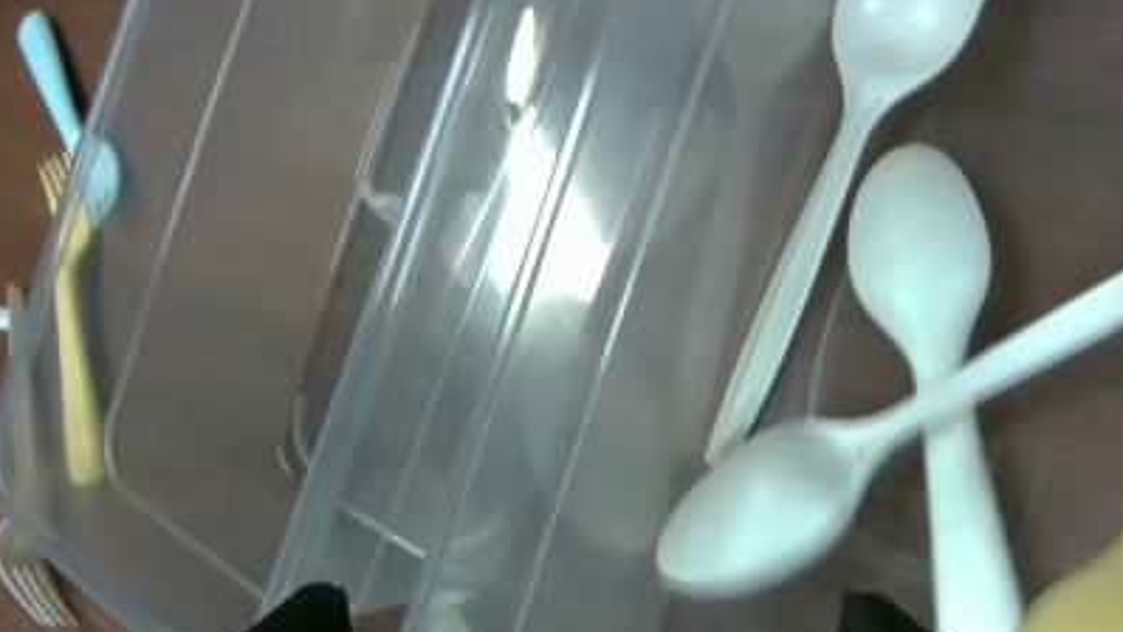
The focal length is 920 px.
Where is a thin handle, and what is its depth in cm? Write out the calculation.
Location: (799, 266)
Opposite edges: (716, 460), (871, 97)
Span in pixels = sqrt((871 - 716)^2 + (460 - 97)^2) = 395 px
Actual span: about 10.6 cm
Distance from the camera = focal length * actual span / span in pixels = 920 * 10.6 / 395 = 24.7 cm
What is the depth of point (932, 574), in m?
0.218
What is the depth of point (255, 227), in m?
0.358
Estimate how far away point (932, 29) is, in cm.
23.1
